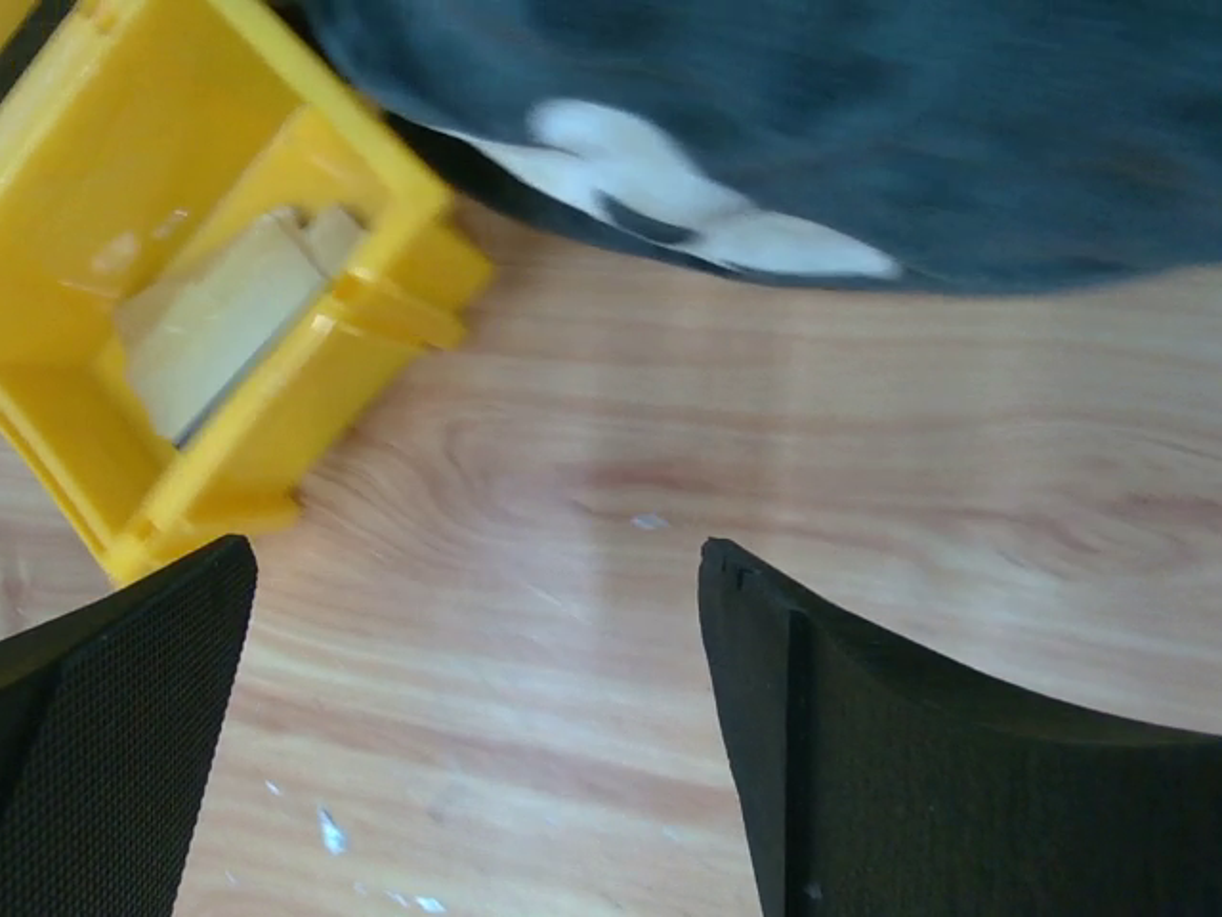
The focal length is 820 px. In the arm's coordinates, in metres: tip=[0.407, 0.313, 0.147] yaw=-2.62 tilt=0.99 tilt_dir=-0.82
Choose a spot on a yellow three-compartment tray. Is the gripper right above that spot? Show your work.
Yellow three-compartment tray: at (279, 411)
Going straight down, the gripper lands at: (610, 544)
Offset right in the image ≈ -0.082 m
Offset up in the image ≈ 0.039 m
Image right, in the arm's axes = (cos(yaw), sin(yaw)) = (cos(-2.62), sin(-2.62)) = (-0.867, -0.498)
Image up, in the arm's axes = (-sin(yaw), cos(yaw)) = (0.498, -0.867)
Move = offset right × image right + offset up × image up = -0.082 × (-0.867, -0.498) + 0.039 × (0.498, -0.867) = (0.091, 0.007) m
Goal = tip + move = (0.407, 0.313) + (0.091, 0.007) = (0.498, 0.320) m
Distance to move = √(0.091² + 0.007²) = 0.091 m
Lined up (within 0.02 m)? 0.091 ≥ 0.02, so no
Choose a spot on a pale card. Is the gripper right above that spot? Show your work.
Pale card: at (212, 316)
Going straight down, the gripper lands at: (610, 544)
Offset right in the image ≈ -0.141 m
Offset up in the image ≈ 0.081 m
Image right, in the arm's axes = (cos(yaw), sin(yaw)) = (cos(-2.62), sin(-2.62)) = (-0.867, -0.498)
Image up, in the arm's axes = (-sin(yaw), cos(yaw)) = (0.498, -0.867)
Move = offset right × image right + offset up × image up = -0.141 × (-0.867, -0.498) + 0.081 × (0.498, -0.867) = (0.163, 0.000) m
Goal = tip + move = (0.407, 0.313) + (0.163, 0.000) = (0.570, 0.313) m
Distance to move = √(0.163² + 0.000²) = 0.163 m
Lined up (within 0.02 m)? 0.163 ≥ 0.02, so no
